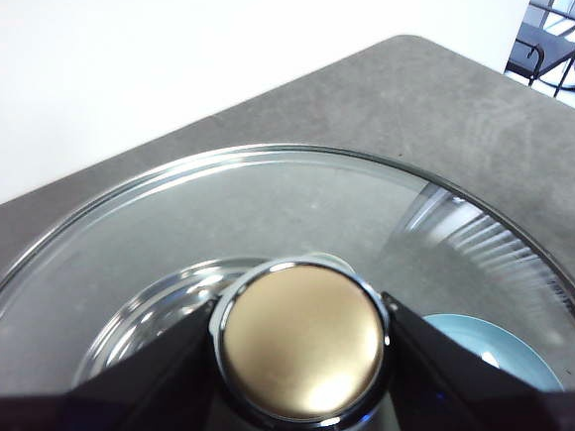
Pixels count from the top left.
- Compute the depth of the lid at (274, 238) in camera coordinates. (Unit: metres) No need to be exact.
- Looks like 0.20 m.
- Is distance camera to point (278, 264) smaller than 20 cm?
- yes
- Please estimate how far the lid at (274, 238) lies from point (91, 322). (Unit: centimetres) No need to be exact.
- Best guess: 8 cm.
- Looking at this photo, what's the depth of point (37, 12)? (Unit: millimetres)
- It's roughly 533 mm from the lens.
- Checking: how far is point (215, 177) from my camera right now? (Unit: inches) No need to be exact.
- Close to 8 in.
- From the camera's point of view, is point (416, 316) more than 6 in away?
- no
